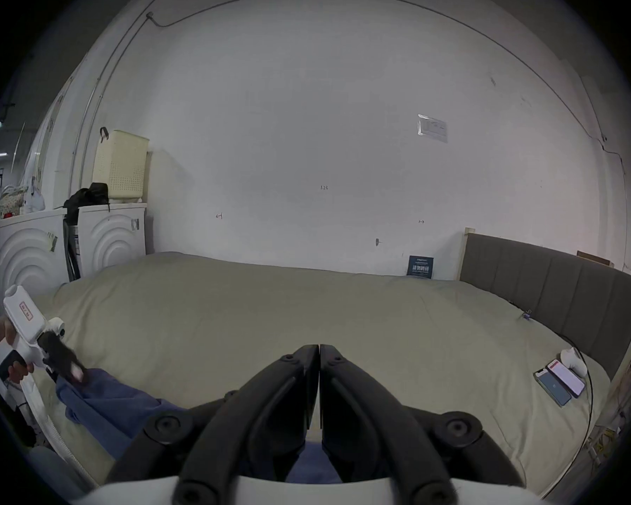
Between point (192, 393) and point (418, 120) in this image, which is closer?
point (192, 393)

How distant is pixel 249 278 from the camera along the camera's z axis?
2.757ft

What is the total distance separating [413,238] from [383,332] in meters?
0.800

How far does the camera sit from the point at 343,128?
1019 millimetres

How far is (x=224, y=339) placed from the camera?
1.304 ft

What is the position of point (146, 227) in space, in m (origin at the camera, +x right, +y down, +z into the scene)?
(-1.302, -0.201, 1.172)

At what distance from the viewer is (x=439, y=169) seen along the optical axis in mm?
1026

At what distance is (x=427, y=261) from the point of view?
1.121 metres

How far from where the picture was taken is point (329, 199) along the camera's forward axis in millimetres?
1095

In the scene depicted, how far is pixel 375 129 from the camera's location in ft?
3.312

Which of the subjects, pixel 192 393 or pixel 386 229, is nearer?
pixel 192 393

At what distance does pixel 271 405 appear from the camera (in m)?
0.055

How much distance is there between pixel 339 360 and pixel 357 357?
35.8 cm

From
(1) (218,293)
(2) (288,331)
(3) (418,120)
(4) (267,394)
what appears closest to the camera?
(4) (267,394)

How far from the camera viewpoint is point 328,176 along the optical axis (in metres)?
1.074

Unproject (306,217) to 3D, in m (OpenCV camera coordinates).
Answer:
(-0.053, -0.196, 1.116)

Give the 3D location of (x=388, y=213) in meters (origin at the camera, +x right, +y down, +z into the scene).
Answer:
(0.418, -0.226, 1.093)

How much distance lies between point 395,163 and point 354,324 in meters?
0.958

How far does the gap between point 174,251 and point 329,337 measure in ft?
4.161

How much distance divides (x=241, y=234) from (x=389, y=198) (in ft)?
2.947

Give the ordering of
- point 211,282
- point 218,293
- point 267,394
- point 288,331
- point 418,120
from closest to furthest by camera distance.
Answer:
1. point 267,394
2. point 288,331
3. point 218,293
4. point 211,282
5. point 418,120

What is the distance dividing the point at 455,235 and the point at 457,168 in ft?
1.458

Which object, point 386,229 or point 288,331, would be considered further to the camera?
point 386,229
